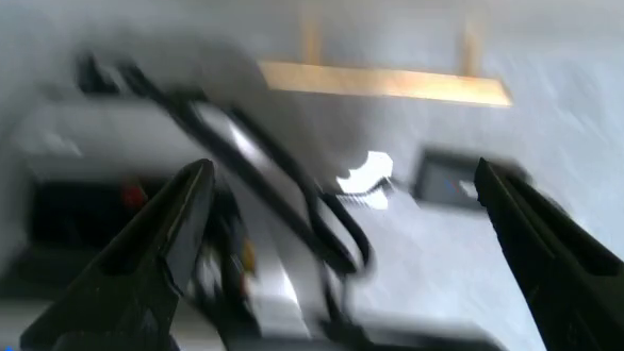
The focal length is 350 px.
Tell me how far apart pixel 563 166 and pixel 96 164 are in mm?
810

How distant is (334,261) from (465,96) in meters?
0.379

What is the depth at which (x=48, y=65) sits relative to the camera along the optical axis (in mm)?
672

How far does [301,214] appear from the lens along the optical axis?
49.0cm

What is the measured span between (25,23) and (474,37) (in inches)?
32.00

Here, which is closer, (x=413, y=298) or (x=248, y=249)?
(x=248, y=249)

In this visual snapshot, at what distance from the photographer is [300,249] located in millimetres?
507

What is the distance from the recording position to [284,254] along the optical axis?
0.513 metres

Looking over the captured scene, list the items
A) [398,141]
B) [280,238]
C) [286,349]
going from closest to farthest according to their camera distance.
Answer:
[286,349] → [280,238] → [398,141]

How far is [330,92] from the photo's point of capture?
634 mm

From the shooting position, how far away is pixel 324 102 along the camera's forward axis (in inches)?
25.19

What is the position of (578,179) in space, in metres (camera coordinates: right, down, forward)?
(0.515, 0.007, 0.657)

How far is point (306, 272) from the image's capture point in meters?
0.521

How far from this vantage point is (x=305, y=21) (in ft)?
2.071

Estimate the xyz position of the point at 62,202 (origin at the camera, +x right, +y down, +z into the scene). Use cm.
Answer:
(-38.1, 4.2, 54.0)

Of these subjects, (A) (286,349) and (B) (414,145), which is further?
(B) (414,145)

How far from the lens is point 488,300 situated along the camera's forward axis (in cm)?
78.8

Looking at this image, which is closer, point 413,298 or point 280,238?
point 280,238

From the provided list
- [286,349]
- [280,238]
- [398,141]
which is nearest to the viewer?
[286,349]

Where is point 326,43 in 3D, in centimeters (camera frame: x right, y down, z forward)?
(2.6, -24.0, 63.5)

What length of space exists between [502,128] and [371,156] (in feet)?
0.807

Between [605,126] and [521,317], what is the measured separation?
0.460m

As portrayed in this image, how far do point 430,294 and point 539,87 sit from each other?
0.487 meters
